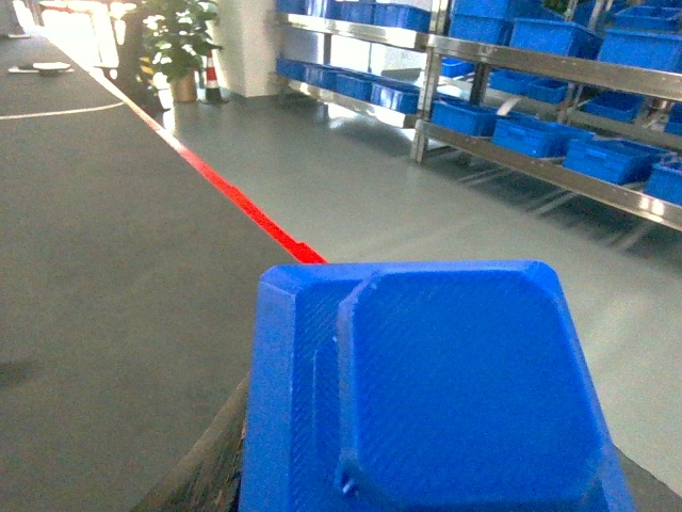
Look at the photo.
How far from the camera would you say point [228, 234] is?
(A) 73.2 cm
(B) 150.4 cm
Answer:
A
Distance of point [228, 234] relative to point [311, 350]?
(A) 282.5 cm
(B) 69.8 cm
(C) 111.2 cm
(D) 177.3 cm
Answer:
B
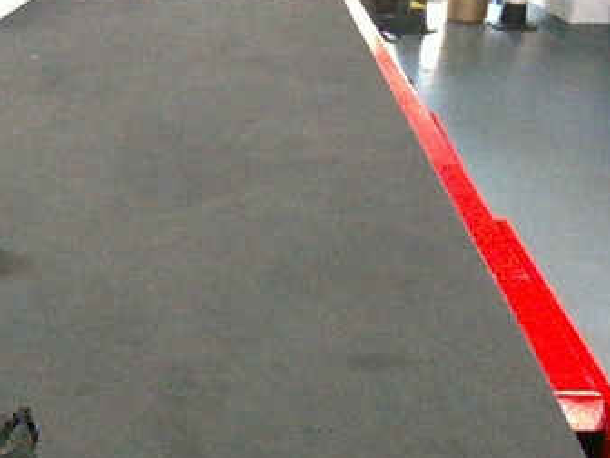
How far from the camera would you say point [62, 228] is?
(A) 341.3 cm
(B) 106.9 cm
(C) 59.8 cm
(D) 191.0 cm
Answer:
C
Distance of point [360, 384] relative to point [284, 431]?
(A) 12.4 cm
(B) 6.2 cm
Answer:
B
